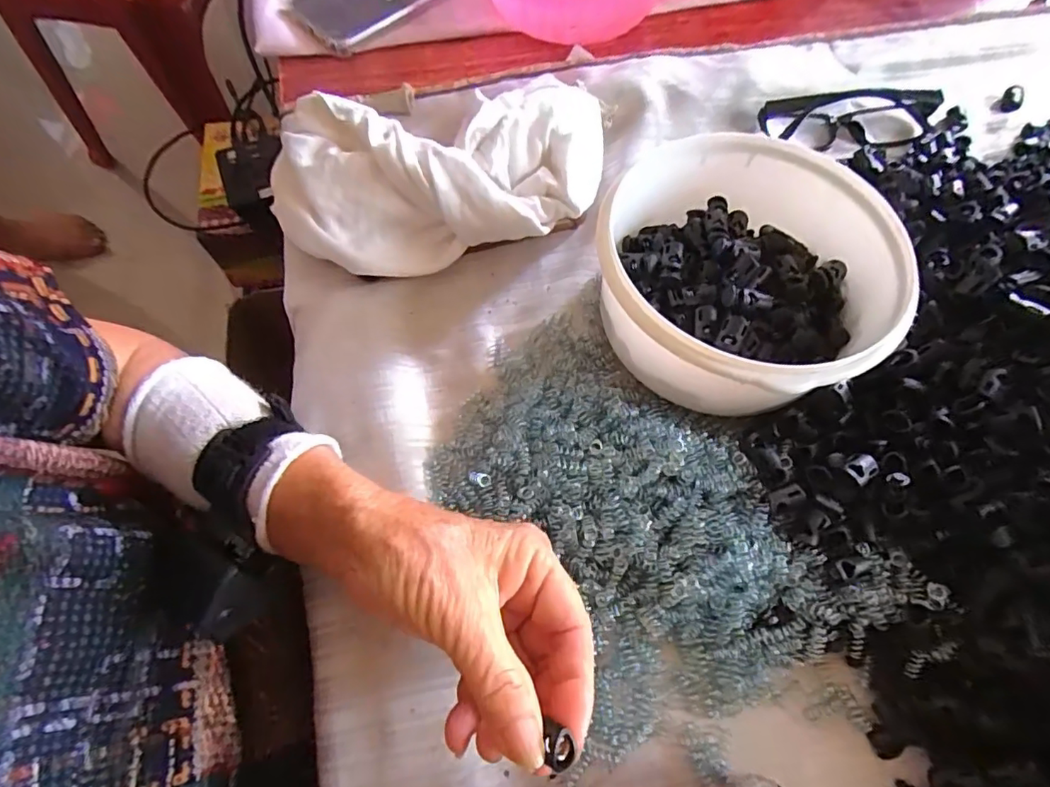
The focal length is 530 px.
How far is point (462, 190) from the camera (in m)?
0.324
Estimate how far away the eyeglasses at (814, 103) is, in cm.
40.1
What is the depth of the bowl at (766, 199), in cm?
31.1
